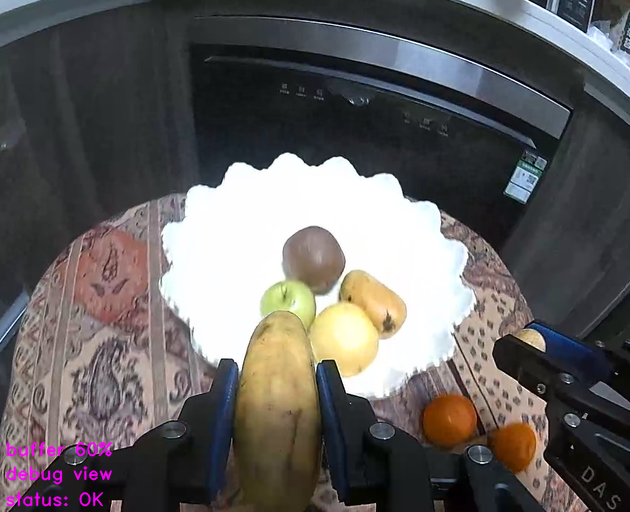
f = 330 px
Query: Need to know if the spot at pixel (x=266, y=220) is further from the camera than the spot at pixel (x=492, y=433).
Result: Yes
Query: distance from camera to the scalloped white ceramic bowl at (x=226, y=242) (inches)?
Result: 13
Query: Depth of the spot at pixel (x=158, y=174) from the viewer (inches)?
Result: 22
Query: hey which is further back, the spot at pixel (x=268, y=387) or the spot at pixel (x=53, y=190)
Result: spot at pixel (x=53, y=190)
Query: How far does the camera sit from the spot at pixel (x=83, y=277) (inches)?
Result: 12
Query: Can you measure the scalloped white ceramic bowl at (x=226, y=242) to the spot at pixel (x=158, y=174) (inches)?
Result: 14
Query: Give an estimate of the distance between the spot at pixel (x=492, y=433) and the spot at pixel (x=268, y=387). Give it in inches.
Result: 10
